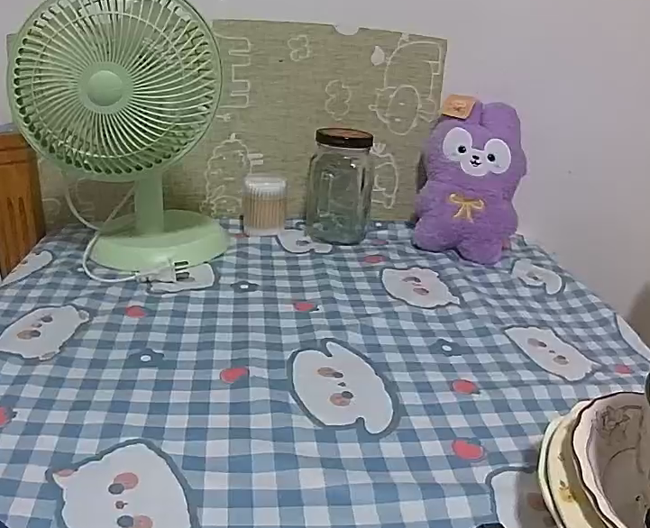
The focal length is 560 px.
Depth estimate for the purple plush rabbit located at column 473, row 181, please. It's 27.0 in away.
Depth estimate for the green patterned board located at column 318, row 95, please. It's 28.8 in away.
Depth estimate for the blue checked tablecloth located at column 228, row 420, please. It's 14.4 in away.
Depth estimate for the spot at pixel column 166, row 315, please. It's 19.6 in away.
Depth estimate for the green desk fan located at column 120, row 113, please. It's 19.3 in away.
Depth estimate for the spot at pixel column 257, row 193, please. It's 27.2 in away.
